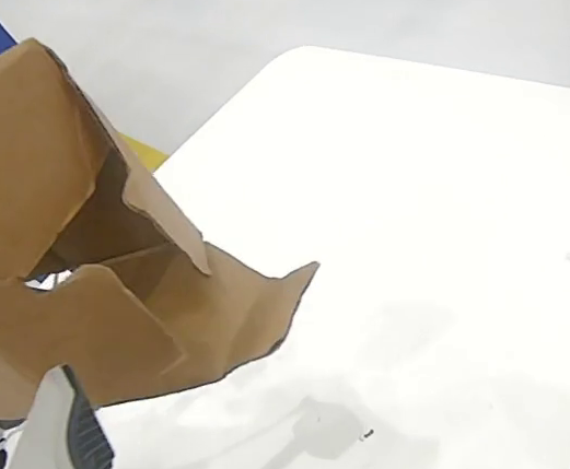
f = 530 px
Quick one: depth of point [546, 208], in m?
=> 0.440m
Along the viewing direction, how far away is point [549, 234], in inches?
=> 16.5in
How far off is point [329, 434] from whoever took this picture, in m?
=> 0.378m
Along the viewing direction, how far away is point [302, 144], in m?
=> 0.640m
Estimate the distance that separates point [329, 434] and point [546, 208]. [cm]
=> 26.1cm
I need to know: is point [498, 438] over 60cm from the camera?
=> nope
